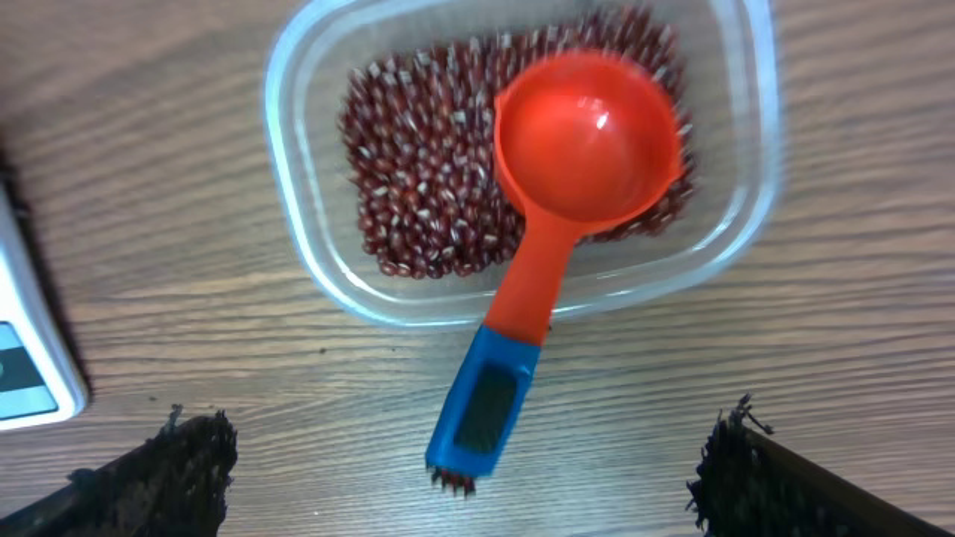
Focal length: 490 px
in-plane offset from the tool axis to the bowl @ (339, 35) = left: 0.045 m and up: 0.074 m
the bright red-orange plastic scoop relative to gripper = right: 0.042 m, up: 0.043 m and forward: 0.118 m
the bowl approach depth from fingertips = 0.107 m
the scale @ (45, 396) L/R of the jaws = left
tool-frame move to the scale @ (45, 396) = left: 0.233 m, down: 0.101 m and forward: 0.134 m
